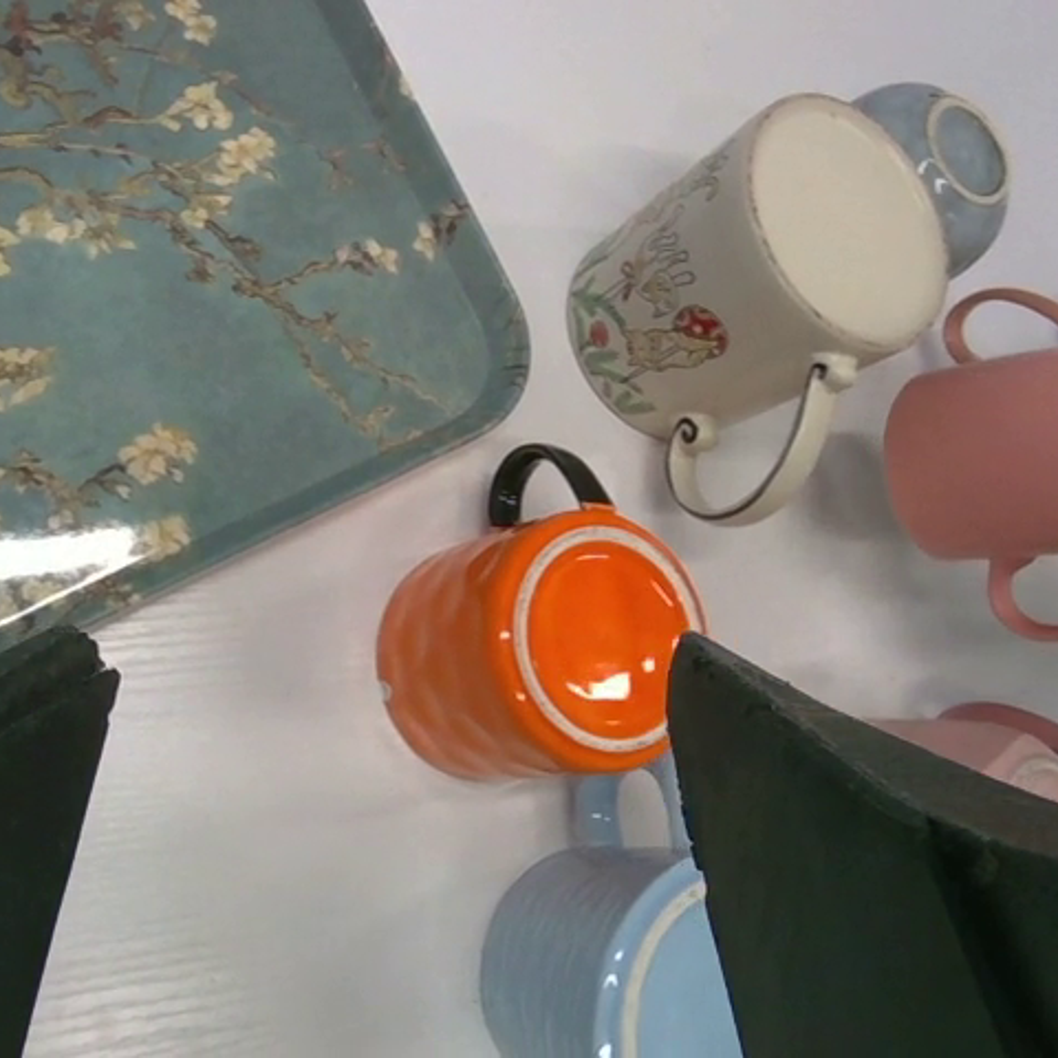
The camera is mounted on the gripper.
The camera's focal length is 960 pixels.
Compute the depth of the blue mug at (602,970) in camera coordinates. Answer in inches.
10.9 in from the camera.

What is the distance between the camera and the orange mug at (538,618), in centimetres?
That's 28.7 cm.

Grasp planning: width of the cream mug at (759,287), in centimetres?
10.0 cm or so.

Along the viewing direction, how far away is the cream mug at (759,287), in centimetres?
Approximately 32.9 cm.

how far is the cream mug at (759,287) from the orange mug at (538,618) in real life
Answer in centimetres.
I'd say 14.4 cm.

